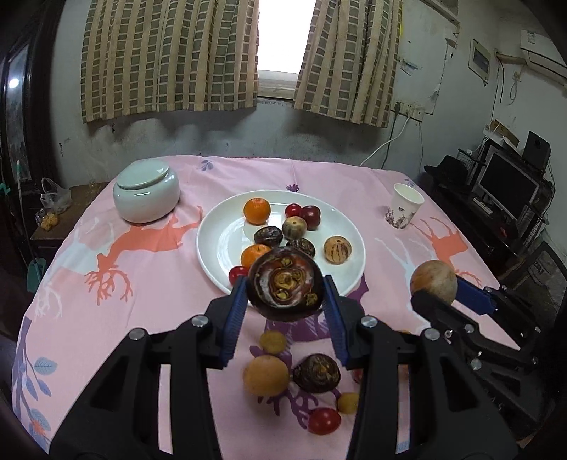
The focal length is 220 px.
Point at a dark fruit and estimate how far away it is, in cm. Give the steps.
Position in the image: (284, 283)
Edge pixels: (246, 284), (323, 284)
Apparent size = 323 - 246 = 77 px
Physical size: about 3.9 cm
Distance from the camera = focal length * physical size / apparent size = 220 * 3.9 / 77 = 11.1 cm
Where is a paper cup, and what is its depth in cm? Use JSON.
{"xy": [408, 200], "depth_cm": 36.2}
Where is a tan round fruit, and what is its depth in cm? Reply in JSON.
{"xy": [266, 374], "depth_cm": 17.0}
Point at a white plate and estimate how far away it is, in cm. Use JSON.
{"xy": [225, 234], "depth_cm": 34.4}
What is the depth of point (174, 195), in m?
0.369
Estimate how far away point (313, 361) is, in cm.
19.2
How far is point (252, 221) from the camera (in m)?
0.364
